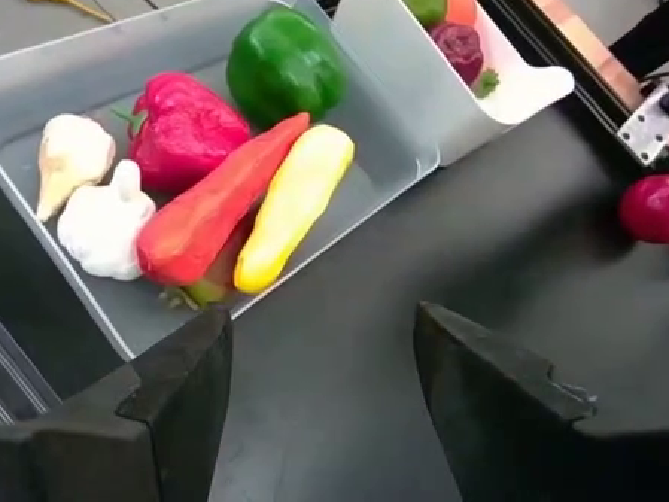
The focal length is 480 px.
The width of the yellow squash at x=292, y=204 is 3.4 centimeters.
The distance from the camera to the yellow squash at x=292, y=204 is 28.5 centimeters.
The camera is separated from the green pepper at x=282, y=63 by 32.6 centimeters.
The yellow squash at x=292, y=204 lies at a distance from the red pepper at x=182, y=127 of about 8.0 centimeters.
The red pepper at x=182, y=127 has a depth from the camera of 28.5 centimeters.
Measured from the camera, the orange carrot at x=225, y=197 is 27.4 centimeters away.
